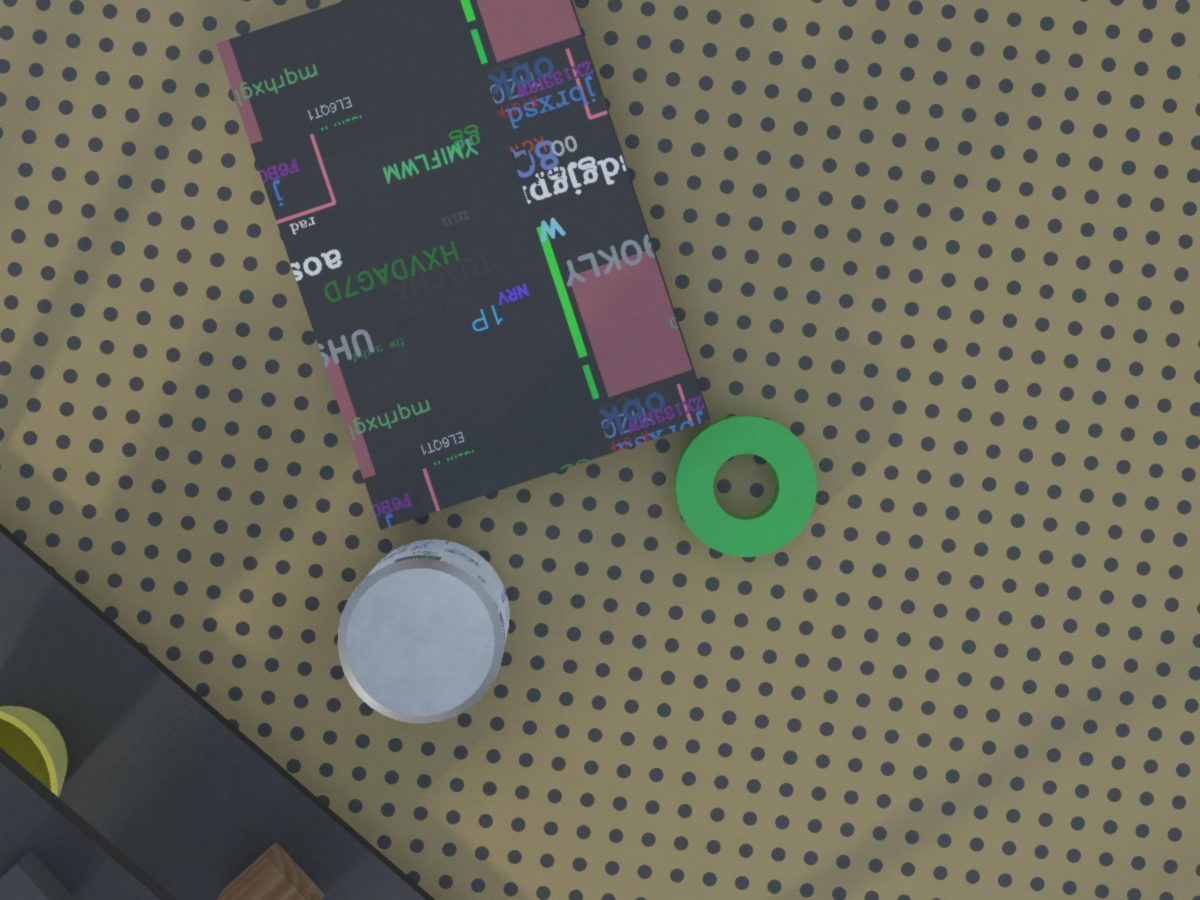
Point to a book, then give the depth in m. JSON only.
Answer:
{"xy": [463, 242], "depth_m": 1.122}

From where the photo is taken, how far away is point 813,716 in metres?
1.17

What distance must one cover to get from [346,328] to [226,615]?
15.7 cm

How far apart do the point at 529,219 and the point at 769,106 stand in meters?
0.13

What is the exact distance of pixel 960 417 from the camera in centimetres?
116.2

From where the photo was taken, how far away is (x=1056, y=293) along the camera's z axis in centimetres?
116.0

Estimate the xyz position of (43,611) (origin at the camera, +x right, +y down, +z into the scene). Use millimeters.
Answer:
(-269, 78, 1146)

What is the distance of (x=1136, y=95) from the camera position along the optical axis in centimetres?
115.6

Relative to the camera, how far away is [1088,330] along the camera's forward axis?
3.810 ft

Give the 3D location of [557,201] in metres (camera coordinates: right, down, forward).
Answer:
(-0.020, -0.117, 1.122)

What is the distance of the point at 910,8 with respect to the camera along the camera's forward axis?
1.15 m

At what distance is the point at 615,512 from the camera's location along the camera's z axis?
1.16 meters

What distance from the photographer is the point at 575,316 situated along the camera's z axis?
1124mm

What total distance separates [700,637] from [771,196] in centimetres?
21.8

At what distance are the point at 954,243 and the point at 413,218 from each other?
0.26 m
